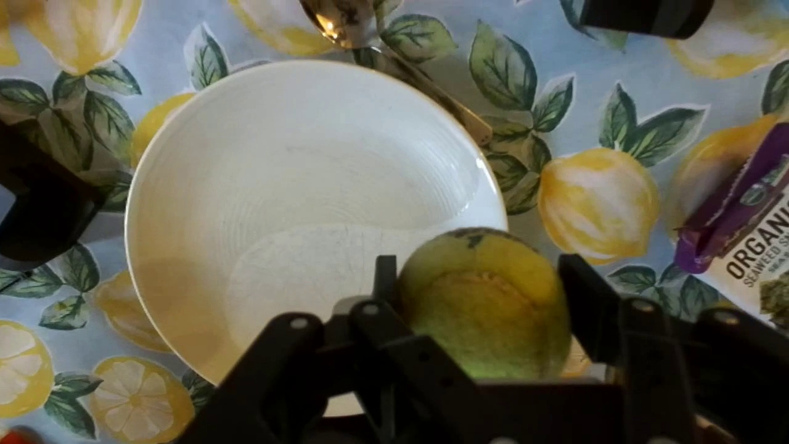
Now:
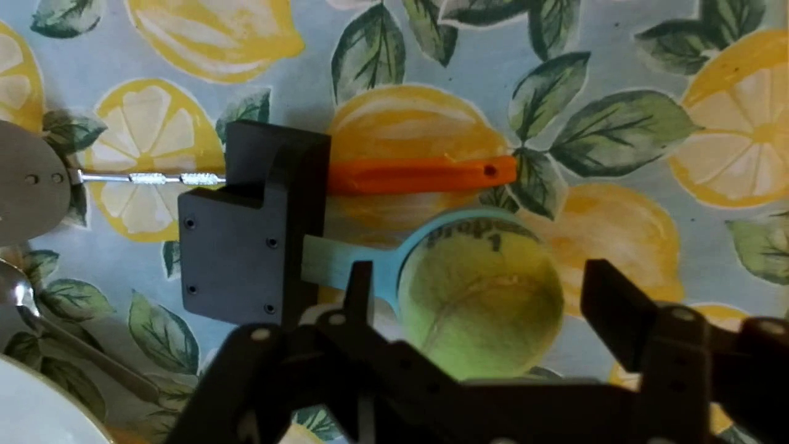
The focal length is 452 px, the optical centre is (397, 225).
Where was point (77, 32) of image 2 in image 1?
out of view
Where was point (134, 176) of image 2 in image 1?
out of view
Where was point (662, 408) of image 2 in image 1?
on the gripper
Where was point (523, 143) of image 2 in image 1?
out of view
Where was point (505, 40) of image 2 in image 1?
out of view
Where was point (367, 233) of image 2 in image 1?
out of view
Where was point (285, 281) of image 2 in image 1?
out of view
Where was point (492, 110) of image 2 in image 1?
out of view
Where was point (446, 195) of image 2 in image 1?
out of view
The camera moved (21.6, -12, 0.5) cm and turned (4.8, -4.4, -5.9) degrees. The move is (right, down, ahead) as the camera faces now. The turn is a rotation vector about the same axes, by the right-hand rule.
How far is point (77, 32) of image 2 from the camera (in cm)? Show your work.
In image 1: out of view, so can't triangulate
Estimated depth ≈ 21.2 cm
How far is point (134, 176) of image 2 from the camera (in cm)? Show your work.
In image 1: out of view, so can't triangulate
Estimated depth ≈ 22.6 cm
